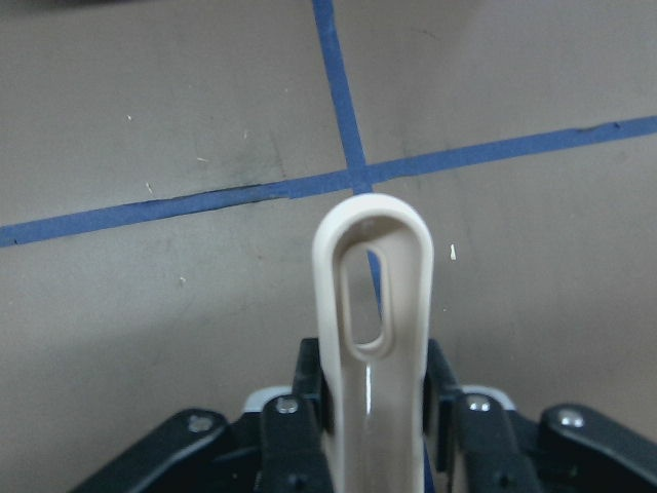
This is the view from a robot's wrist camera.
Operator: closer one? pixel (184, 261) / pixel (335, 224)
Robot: pixel (335, 224)
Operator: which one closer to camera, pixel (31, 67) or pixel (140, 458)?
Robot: pixel (140, 458)
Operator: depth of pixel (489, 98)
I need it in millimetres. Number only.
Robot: 255
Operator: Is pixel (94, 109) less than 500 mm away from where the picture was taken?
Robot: yes
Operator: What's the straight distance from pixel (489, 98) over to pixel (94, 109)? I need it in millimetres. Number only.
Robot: 202
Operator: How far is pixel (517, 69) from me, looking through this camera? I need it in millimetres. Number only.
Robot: 258
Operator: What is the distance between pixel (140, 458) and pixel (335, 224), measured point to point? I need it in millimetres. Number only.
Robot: 69
